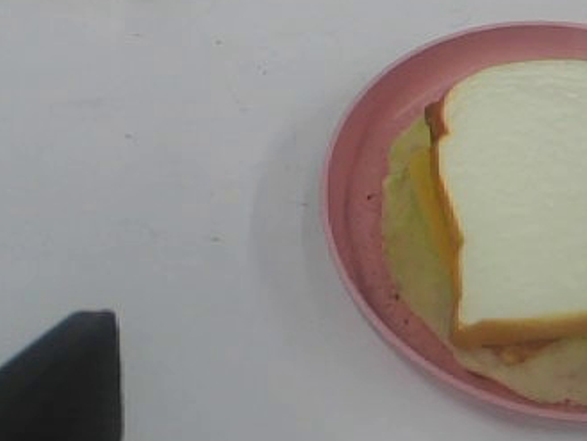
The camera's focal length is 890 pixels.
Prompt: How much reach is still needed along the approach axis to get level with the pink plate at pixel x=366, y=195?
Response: 28 cm forward.

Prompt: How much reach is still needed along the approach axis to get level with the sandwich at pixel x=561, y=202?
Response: 23 cm forward.

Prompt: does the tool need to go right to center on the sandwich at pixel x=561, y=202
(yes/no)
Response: Yes

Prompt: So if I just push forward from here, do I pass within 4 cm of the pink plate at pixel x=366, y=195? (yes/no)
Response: No

